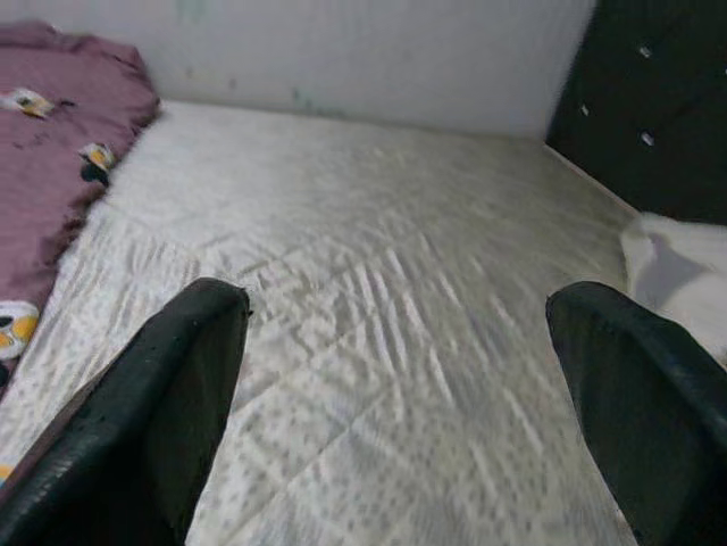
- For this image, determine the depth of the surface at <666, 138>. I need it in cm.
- 110.4cm
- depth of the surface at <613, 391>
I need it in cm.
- 8.0cm
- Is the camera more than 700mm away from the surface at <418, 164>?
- yes
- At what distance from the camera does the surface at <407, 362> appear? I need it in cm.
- 59.0cm
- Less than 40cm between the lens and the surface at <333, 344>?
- no
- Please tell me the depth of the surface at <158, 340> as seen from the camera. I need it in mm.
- 70mm
